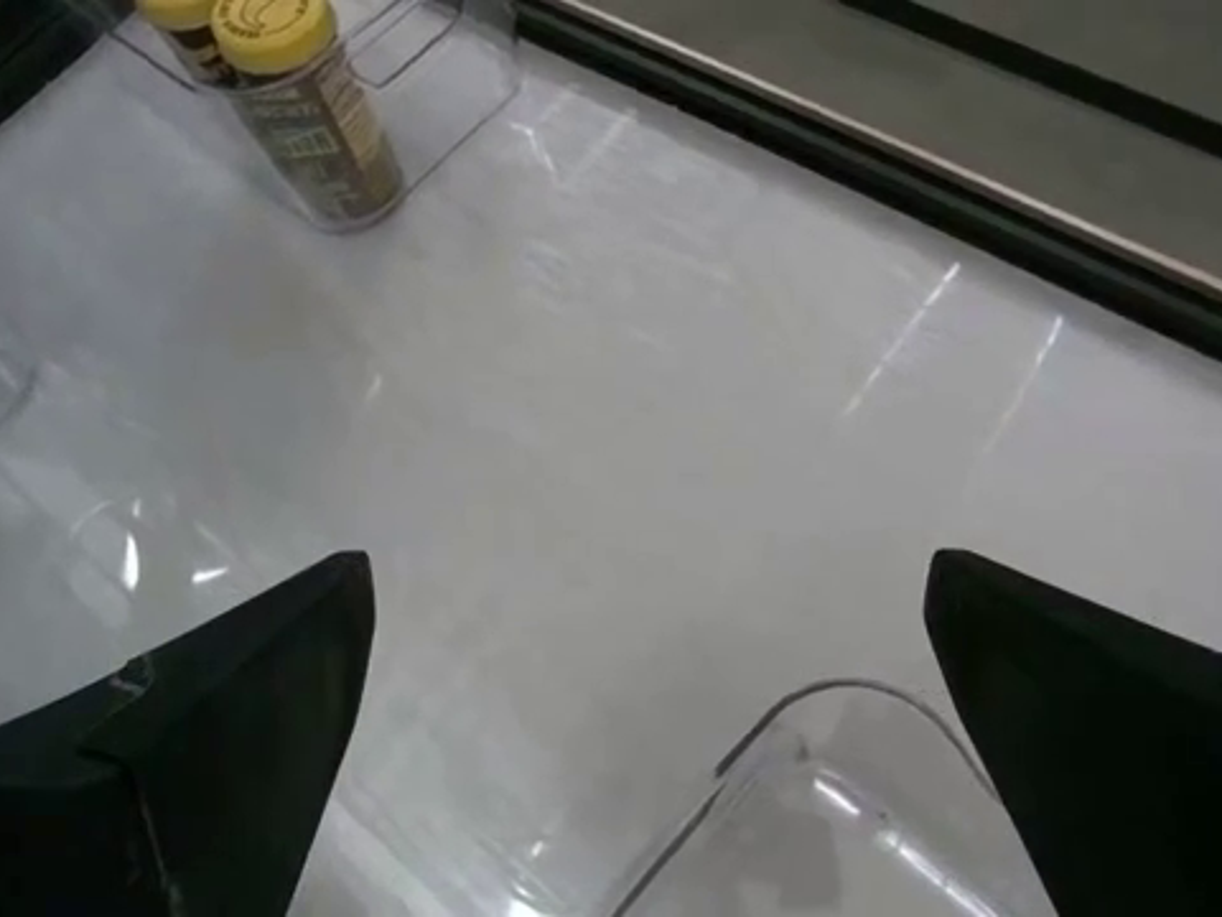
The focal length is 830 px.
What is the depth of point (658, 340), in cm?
38.7
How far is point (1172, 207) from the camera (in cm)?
133.0
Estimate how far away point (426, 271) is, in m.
0.42
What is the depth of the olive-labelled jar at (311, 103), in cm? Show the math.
True size ≈ 5.2 cm
Edge pixels: (253, 129), (358, 84)
Size in pixels = sqrt((358 - 253)^2 + (129 - 84)^2) = 114 px
Depth = focal length * true size / size in pixels = 830 * 5.2 / 114 = 37.9 cm
